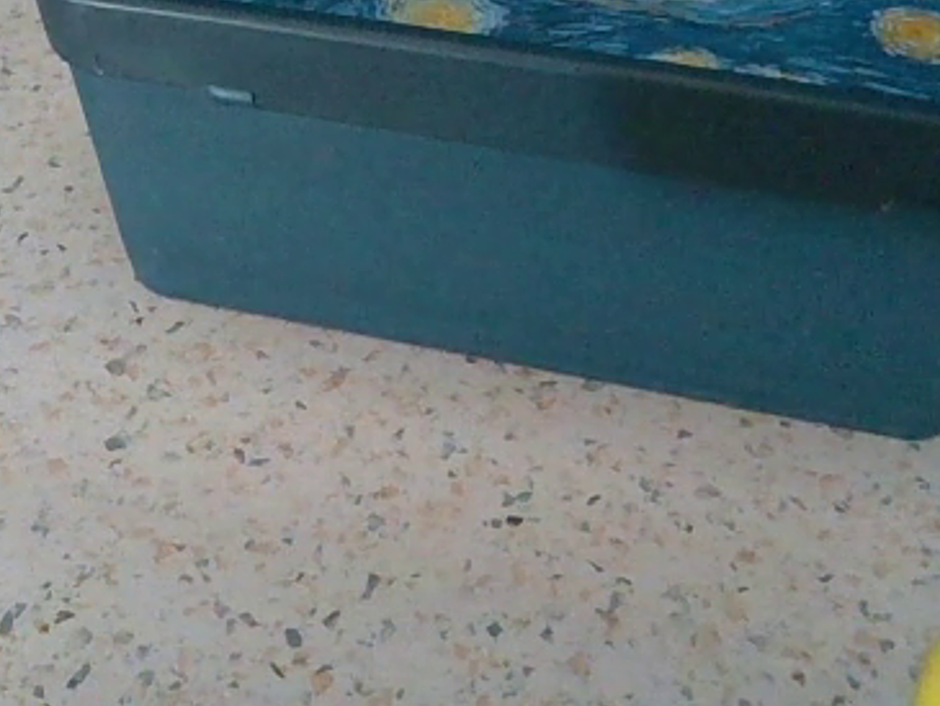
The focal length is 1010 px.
Q1. How much do I need to move up or down, in my own frame, to center the gripper on the box at column 596, row 207? Tell me briefly.
A1. I'd say 18 mm up.

Q2. Does the box at column 596, row 207 sit on the left-hand side of the gripper in this picture?
A2. No.

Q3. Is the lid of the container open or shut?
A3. Shut

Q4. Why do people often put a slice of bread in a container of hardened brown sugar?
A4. The sugar takes up moisture from the bread and becomes soft again.

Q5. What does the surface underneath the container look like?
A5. It is pale and scattered with small grey, dark and orange-brown flecks.

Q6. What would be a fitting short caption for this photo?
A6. Blue-green box on speckled surface

